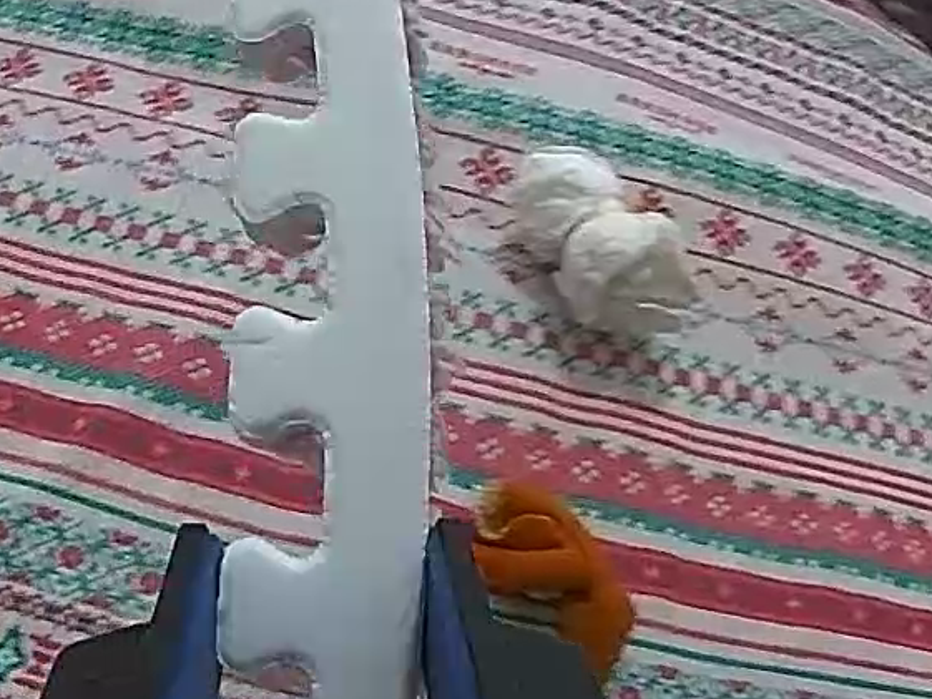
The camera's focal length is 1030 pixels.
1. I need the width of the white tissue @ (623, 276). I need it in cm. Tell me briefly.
The true width of the white tissue @ (623, 276) is 3.3 cm.
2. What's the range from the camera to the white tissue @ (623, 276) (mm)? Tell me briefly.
The white tissue @ (623, 276) sits 289 mm from the camera.
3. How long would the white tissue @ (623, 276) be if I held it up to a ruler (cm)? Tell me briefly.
End to end, the white tissue @ (623, 276) spans about 6.7 cm.
